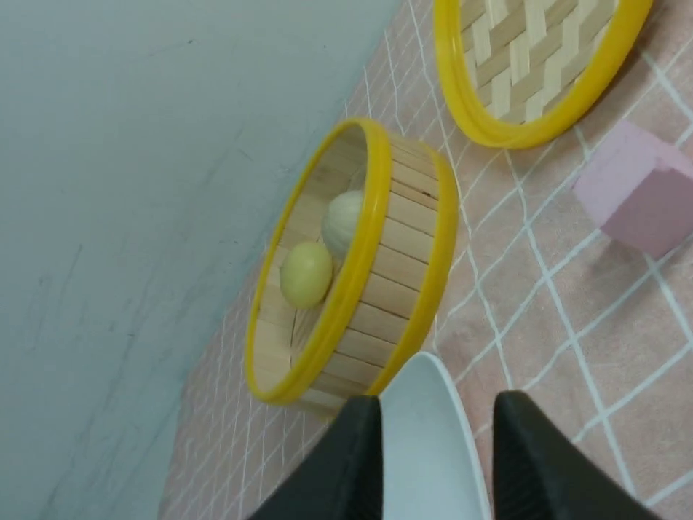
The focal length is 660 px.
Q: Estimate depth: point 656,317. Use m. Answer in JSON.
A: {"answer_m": 0.255}
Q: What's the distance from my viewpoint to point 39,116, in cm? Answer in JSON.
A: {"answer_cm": 85.7}
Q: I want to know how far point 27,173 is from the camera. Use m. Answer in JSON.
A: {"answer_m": 0.909}
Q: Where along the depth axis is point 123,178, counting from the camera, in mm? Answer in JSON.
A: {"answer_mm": 917}
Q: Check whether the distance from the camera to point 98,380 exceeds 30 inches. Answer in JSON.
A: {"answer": true}
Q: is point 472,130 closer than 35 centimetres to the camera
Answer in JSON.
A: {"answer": false}
